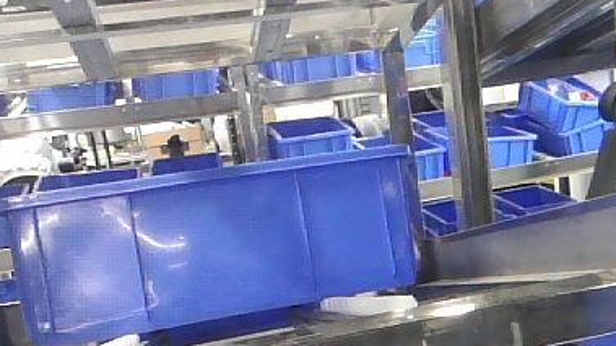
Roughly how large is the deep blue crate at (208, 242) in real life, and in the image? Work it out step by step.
Actual size ~ 44.1 cm
Endpoints: (17, 276), (409, 207)
Size in pixels = sqrt((409 - 17)**2 + (276 - 207)**2) = 398 px
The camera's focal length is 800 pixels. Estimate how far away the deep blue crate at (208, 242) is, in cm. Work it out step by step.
Distance from the camera = focal length * actual size / size in pixels = 800 * 44.1 / 398 = 88.6 cm
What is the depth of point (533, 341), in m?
0.571
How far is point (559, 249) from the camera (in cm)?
77.7
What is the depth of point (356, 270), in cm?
94.5
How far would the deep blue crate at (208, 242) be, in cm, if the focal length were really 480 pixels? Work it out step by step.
Distance from the camera = focal length * actual size / size in pixels = 480 * 44.1 / 398 = 53.2 cm
